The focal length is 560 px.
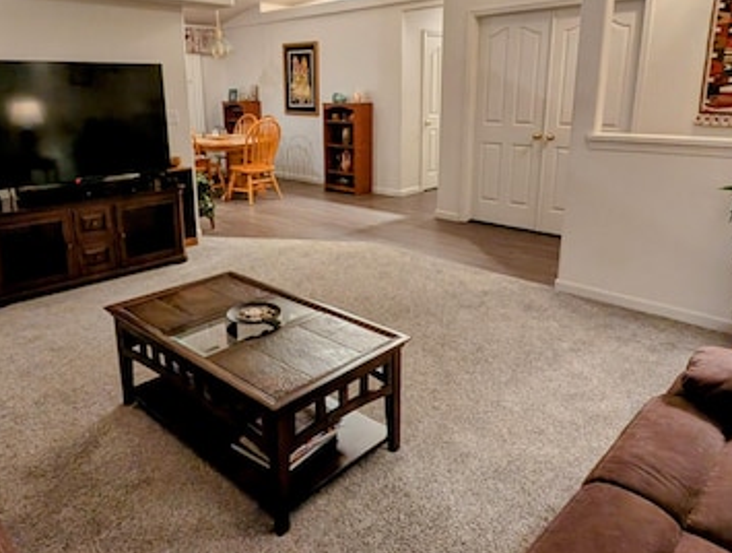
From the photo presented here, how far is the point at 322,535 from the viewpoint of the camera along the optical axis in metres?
1.82

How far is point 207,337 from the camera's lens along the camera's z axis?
208 centimetres

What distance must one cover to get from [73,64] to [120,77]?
32cm

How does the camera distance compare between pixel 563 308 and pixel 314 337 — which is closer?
pixel 314 337

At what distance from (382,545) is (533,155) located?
4061 millimetres

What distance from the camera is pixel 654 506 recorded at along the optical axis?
1.30m

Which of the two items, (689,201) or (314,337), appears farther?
(689,201)

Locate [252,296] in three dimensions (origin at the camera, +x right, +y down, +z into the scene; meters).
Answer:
(-0.49, 0.07, 2.43)

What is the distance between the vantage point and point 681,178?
10.6 ft

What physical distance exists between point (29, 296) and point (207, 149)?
11.3 feet

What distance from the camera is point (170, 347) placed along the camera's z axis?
1.99 m

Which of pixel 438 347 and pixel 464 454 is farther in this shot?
pixel 438 347

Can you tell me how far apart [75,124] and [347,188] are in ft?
12.5

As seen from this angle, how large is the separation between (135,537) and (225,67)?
780 centimetres

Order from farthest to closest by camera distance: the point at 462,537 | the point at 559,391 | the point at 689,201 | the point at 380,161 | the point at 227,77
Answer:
the point at 227,77 > the point at 380,161 > the point at 689,201 > the point at 559,391 > the point at 462,537

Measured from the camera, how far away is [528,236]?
5.12 metres

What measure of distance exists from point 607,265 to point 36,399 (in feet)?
10.6

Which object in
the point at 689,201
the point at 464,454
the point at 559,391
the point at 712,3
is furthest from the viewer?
the point at 712,3

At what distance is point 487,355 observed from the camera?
2.94 meters

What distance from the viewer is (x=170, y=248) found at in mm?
4229

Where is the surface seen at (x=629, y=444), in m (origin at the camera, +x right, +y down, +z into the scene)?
(0.65, 0.41, 1.48)

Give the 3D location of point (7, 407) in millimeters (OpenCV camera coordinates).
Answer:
(-1561, 556, 2450)

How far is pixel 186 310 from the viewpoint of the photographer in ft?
7.50
